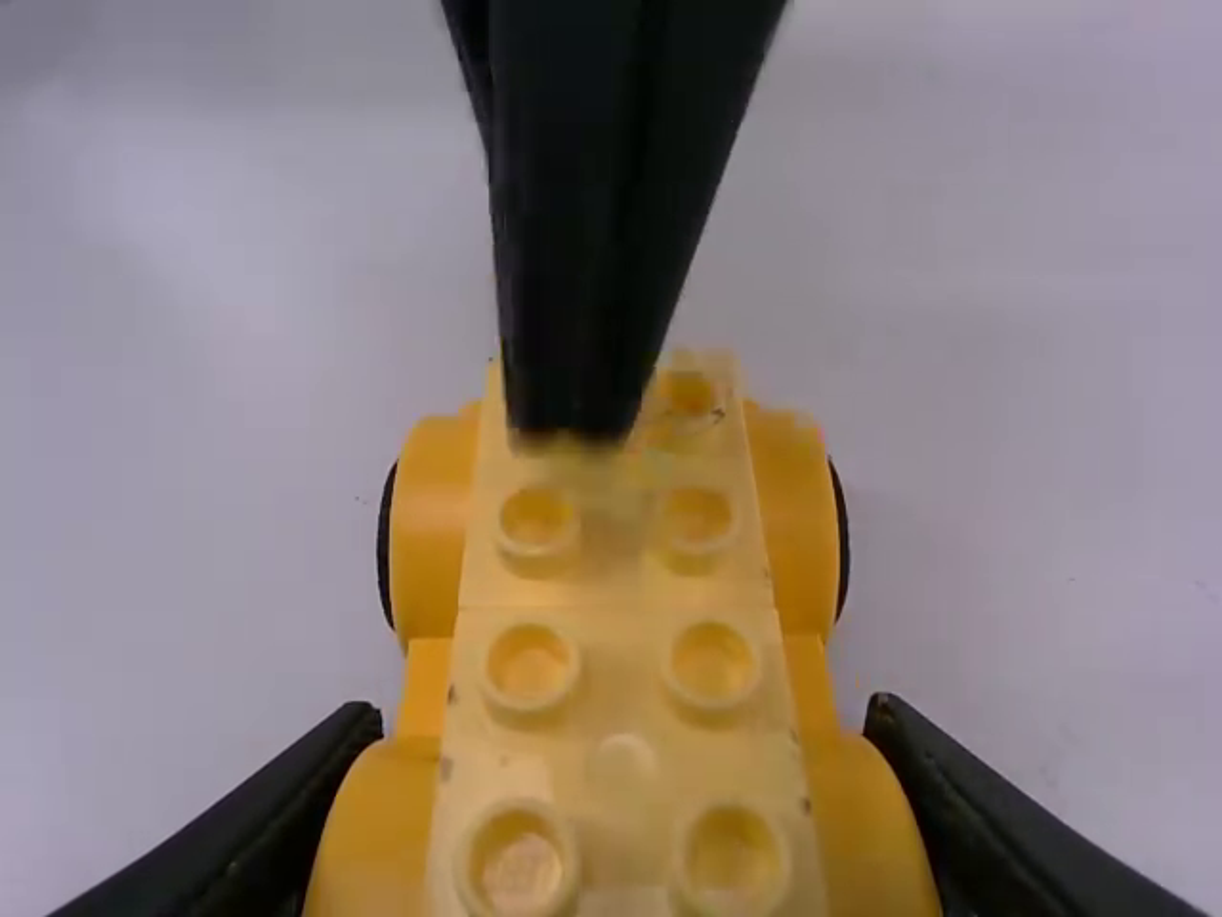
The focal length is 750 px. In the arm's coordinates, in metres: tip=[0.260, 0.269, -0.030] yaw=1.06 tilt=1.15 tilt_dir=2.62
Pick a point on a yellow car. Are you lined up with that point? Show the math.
Yellow car: pixel (621, 660)
Going straight down, the gripper lands at: (618, 742)
Offset right in the picture: about 0.000 m
Offset up in the picture: about -0.002 m
Picture right, in the arm's axes = (cos(yaw), sin(yaw)) = (cos(1.06), sin(1.06)) = (0.489, 0.872)
Picture up, in the arm's axes = (-sin(yaw), cos(yaw)) = (-0.872, 0.489)
Move = offset right * picture right + offset up * picture up = 0.000 * (0.489, 0.872) + (-0.002) * (-0.872, 0.489) = (0.002, -0.001) m
New position = tip + move = (0.260, 0.269) + (0.002, -0.001) = (0.262, 0.268) m
Distance to move = sqrt(0.002^2 + (-0.001)^2) = 0.002 m
Lined up (within 0.02 m)? 0.002 < 0.02, so yes
